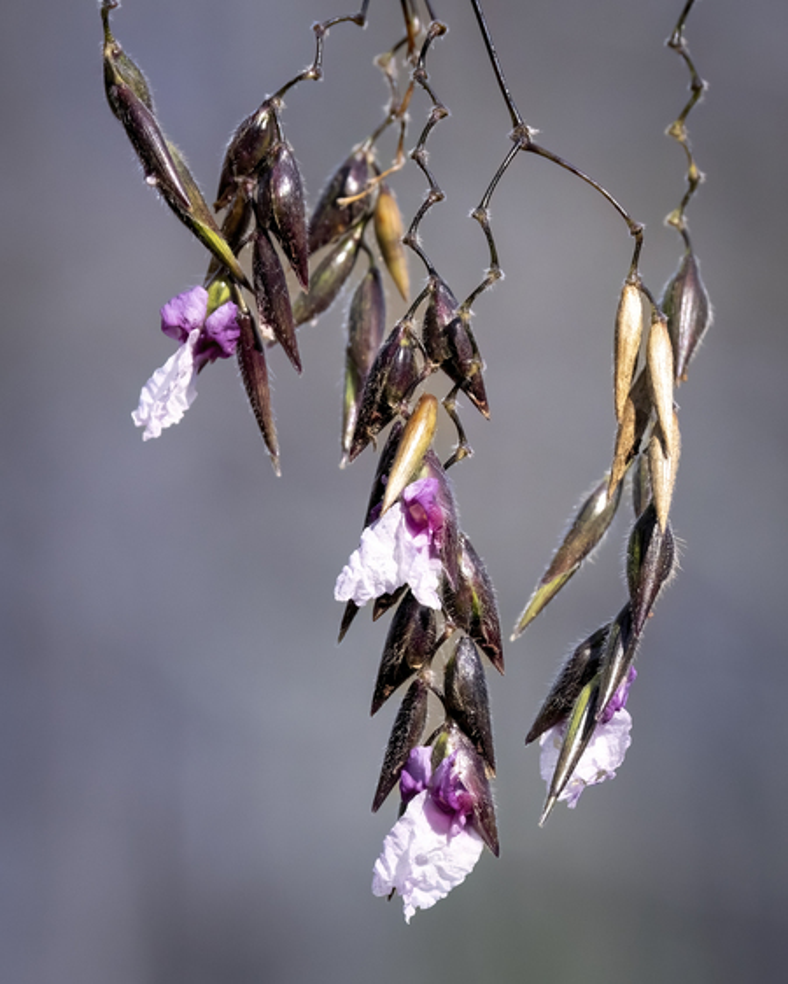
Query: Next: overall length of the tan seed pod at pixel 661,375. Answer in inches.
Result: ~0.5 in.
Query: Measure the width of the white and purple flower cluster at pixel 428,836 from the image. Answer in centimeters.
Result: ~0.9 cm.
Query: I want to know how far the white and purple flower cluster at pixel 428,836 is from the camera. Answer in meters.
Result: ~0.136 m.
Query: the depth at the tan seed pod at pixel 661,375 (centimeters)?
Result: ~14.1 cm.
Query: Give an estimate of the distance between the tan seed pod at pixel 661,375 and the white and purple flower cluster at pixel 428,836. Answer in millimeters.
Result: ~50 mm.
